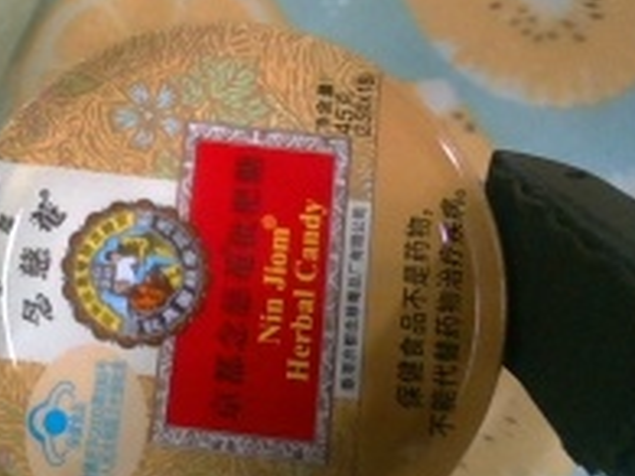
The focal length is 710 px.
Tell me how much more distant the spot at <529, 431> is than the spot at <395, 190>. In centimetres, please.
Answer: ~3.1 cm.
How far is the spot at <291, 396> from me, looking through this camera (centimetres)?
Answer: ~7.8 cm.
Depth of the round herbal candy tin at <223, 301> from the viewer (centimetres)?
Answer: ~7.9 cm.
